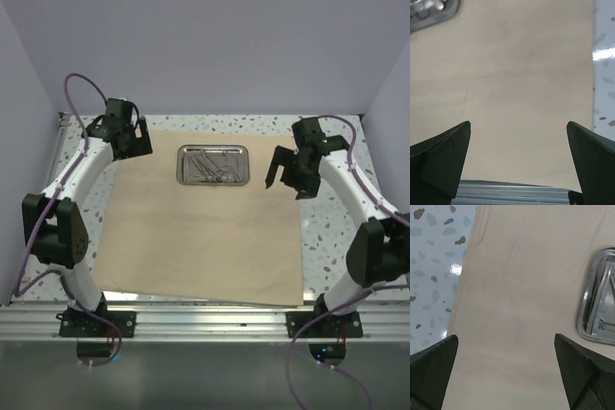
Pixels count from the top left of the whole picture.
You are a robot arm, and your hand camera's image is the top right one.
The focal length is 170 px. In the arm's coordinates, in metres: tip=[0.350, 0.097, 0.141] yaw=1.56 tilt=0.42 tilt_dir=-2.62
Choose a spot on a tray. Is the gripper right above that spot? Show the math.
Tray: pixel (418, 12)
Where the gripper would land: (538, 75)
Offset right in the image: about -0.179 m
Offset up in the image: about 0.086 m
Image right, in the arm's axes = (cos(yaw), sin(yaw)) = (cos(1.56), sin(1.56)) = (0.011, 1.000)
Image up, in the arm's axes = (-sin(yaw), cos(yaw)) = (-1.000, 0.011)
Move = offset right * image right + offset up * image up = -0.179 * (0.011, 1.000) + 0.086 * (-1.000, 0.011) = (-0.088, -0.178) m
New position = tip + move = (0.350, 0.097) + (-0.088, -0.178) = (0.262, -0.081) m
Length of the move = sqrt((-0.088)^2 + (-0.178)^2) = 0.199 m
Lined up (within 0.02 m)? 0.199 >= 0.02, so no
